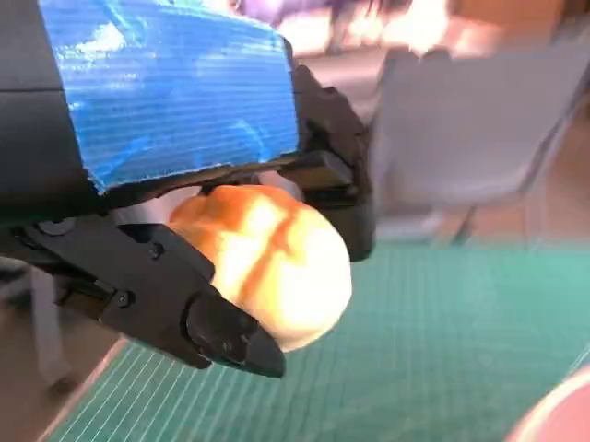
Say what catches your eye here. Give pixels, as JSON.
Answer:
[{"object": "round bread roll", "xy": [267, 261]}]

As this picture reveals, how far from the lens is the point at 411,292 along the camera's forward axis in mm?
306

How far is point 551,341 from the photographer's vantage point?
0.250 m

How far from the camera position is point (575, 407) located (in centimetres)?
11.9

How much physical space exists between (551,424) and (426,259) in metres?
0.235

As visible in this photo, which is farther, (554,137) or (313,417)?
(554,137)

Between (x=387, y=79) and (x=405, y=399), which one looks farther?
(x=387, y=79)

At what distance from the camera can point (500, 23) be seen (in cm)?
225.0

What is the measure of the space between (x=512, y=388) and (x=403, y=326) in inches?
3.05

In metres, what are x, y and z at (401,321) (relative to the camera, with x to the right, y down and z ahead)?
(0.083, 0.076, 0.279)

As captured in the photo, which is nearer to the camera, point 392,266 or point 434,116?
point 392,266

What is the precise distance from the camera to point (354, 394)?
0.753 feet

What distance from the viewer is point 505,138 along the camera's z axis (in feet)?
2.448

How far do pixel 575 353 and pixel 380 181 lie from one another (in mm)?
635

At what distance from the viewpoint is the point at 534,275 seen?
12.09 inches

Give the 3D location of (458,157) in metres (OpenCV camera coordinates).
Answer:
(0.360, -0.143, 0.786)

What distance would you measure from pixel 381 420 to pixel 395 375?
3.4cm

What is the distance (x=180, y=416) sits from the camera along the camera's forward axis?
0.226m
